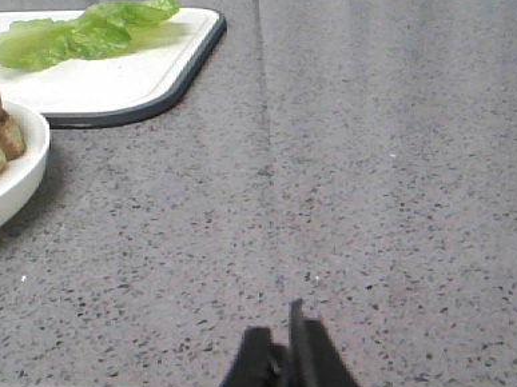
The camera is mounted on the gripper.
<question>If the lettuce were pushed to the right in the image, would it end up nearer the photo's centre?
[A] no
[B] yes</question>
<answer>[B] yes</answer>
<question>Judging by the camera image, is 'the gripper is not to the left of the lettuce' false or true?
[A] true
[B] false</question>
<answer>[A] true</answer>
